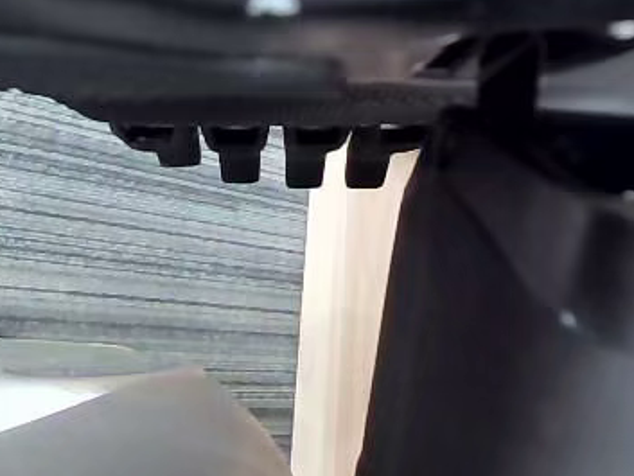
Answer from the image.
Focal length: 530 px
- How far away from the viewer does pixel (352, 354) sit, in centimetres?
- Around 59.0 centimeters.
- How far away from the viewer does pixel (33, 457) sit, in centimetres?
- Around 6.8 centimeters.
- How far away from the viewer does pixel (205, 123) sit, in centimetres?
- Around 8.6 centimeters.
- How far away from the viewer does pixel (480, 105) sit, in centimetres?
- Around 6.4 centimeters.
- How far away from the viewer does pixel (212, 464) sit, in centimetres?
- Around 7.8 centimeters.
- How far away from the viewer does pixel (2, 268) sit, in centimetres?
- Around 44.3 centimeters.
